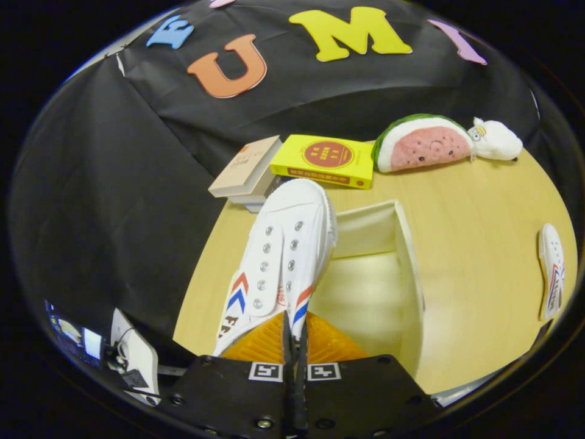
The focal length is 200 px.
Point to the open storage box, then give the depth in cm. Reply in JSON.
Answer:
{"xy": [387, 274], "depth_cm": 30.7}

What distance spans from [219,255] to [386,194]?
1.670 feet

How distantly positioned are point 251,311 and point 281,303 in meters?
0.03

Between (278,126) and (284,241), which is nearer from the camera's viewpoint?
(284,241)

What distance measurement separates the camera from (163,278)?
0.79m

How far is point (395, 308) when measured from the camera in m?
0.26

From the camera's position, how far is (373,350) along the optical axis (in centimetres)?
22.1

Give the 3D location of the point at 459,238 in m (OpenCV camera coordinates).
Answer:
(0.327, 0.042, 0.281)

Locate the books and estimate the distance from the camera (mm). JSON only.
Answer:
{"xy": [295, 164], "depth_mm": 506}

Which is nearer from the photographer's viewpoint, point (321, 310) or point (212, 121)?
point (321, 310)

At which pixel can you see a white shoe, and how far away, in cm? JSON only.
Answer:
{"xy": [280, 256], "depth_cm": 15.4}

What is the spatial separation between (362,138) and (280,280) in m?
0.75

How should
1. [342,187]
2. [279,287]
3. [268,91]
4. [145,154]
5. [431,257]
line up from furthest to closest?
[145,154] > [268,91] > [342,187] > [431,257] > [279,287]

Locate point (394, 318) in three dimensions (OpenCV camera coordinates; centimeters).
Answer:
(16.2, 18.2, 24.5)

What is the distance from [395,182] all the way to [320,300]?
376 mm

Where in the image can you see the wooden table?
(478, 244)

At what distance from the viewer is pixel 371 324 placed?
25.7 cm

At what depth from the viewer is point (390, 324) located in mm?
241

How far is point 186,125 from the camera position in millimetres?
768

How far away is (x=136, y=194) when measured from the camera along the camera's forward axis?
26.85 inches

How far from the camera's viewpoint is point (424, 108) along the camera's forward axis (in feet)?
1.62
